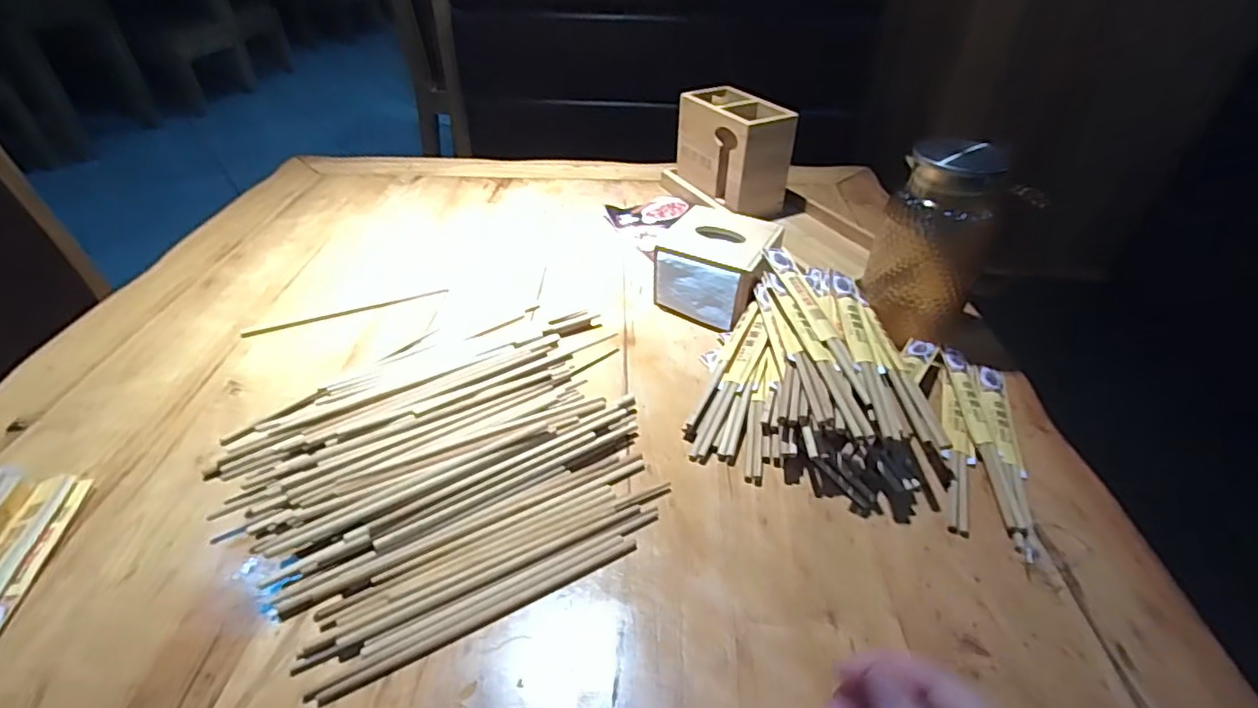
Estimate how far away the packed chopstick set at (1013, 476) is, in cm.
56.2
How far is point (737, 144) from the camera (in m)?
0.889
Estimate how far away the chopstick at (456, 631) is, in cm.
43.2
